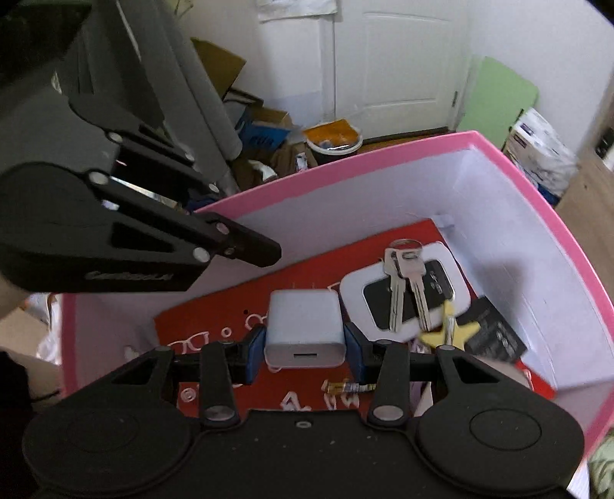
To grasp the white USB charger at (305,330), what opening width is needed? Reply in plain English. Maybe 34 millimetres.
What's the 3D distance the box at (345,169) to the white USB charger at (305,330)? Reply in plain English. Looks like 92 millimetres.
Pick the nearer of the white USB charger at (305,330) and the box at (345,169). Reply in plain English. Looks like the white USB charger.
